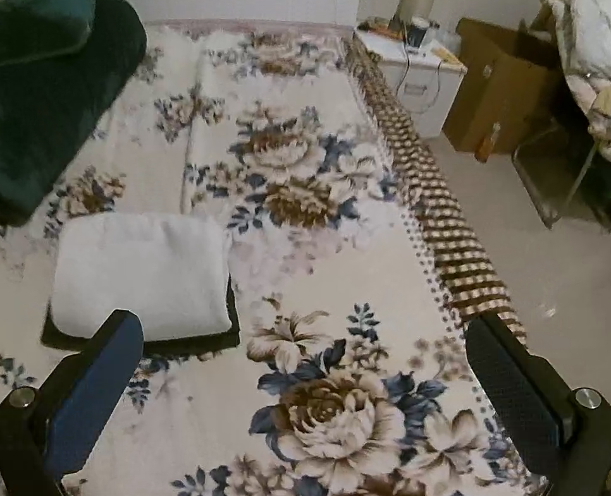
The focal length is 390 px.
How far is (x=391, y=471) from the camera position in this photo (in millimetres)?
549

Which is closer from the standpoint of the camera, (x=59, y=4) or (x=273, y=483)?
(x=273, y=483)

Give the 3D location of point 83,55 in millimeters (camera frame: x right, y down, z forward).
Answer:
(-659, -543, 899)

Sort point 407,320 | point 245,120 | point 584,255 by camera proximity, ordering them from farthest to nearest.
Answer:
point 584,255, point 245,120, point 407,320

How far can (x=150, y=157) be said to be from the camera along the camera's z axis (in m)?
0.920

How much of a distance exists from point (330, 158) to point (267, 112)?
0.874ft

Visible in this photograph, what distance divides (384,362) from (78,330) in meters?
0.531

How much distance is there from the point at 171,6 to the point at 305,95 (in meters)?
0.679

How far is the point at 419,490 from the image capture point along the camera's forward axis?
1.733 feet

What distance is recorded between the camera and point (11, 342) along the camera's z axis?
0.545 m

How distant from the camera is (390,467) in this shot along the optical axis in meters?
0.553

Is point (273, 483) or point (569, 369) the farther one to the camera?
point (569, 369)

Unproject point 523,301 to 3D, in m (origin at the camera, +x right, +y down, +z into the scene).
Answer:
(0.911, 0.249, 1.443)

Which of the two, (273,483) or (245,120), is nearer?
(273,483)

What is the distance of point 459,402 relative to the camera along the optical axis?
2.082 feet

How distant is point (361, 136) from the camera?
43.00 inches

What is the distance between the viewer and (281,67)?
1.302 m

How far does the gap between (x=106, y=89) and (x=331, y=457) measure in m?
1.122

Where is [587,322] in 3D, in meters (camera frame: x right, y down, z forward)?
(1.278, 0.384, 1.414)

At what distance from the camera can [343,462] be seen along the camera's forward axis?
1.819 ft

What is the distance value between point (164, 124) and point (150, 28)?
1.928ft

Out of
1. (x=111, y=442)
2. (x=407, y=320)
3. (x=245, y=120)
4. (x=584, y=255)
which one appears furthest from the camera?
(x=584, y=255)

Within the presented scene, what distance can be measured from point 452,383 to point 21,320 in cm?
80.6
